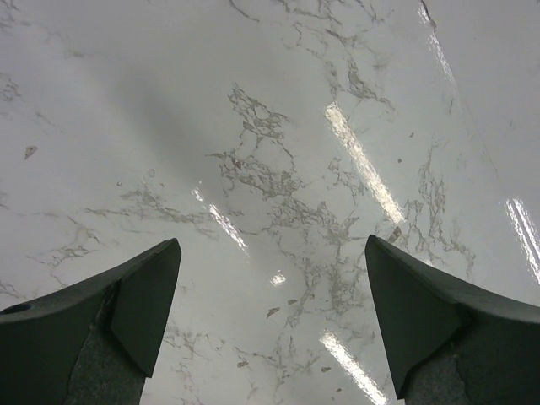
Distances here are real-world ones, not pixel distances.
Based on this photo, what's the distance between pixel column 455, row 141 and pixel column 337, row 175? ~10.8 centimeters
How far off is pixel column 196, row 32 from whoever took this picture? ~22.6 centimeters
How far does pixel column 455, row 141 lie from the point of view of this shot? ~28.1 centimeters
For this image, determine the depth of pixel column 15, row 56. ~21.3 centimeters
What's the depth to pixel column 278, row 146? ~25.8 centimeters
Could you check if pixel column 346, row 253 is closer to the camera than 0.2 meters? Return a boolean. false
